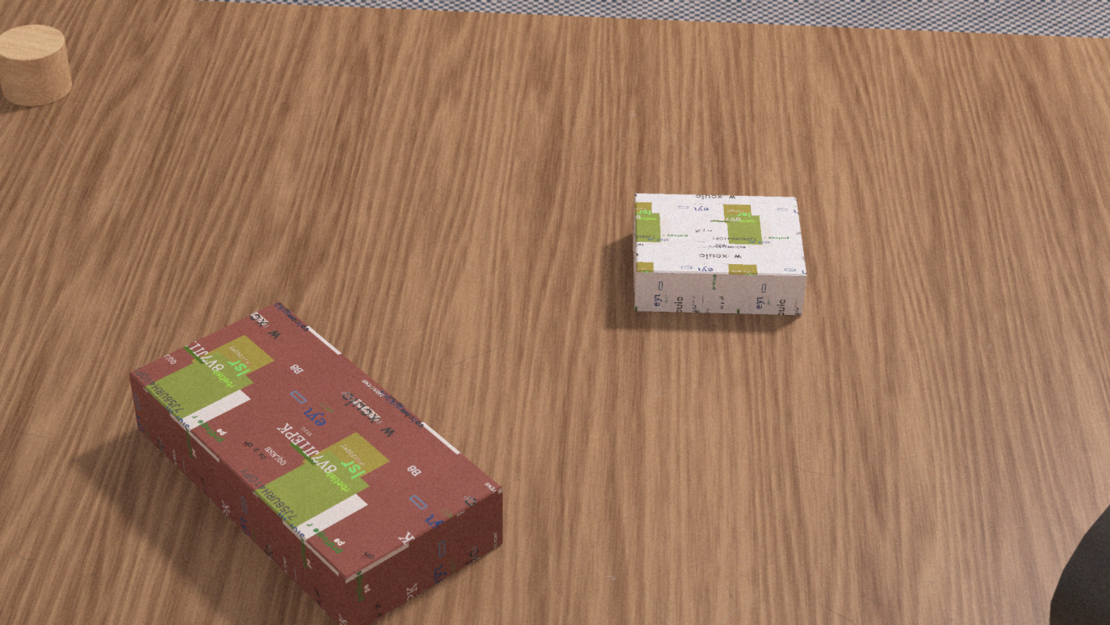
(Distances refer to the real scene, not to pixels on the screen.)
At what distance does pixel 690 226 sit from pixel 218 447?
0.978ft

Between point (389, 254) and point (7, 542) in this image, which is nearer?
point (7, 542)

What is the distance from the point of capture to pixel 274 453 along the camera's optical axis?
87.6 cm

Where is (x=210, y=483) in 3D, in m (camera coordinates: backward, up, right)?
(-0.895, -0.080, -0.162)

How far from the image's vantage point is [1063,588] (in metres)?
0.632

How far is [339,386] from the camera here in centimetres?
91.3

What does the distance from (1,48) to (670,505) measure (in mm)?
529

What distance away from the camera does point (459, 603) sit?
0.856 metres

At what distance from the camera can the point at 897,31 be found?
4.119ft

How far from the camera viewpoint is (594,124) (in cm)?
116.3

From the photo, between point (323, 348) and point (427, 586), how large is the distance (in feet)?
0.463

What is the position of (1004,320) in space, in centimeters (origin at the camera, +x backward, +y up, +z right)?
(-101.9, -0.4, 24.1)

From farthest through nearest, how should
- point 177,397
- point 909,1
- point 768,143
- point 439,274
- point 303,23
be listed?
point 909,1 > point 303,23 > point 768,143 > point 439,274 > point 177,397

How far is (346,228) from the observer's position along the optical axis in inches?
42.34

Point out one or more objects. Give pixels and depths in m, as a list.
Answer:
- cylinder (34, 65): 1.152 m

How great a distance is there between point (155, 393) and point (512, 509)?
0.587 feet

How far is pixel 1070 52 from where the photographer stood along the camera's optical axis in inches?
48.71

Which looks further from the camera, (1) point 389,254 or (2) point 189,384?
(1) point 389,254
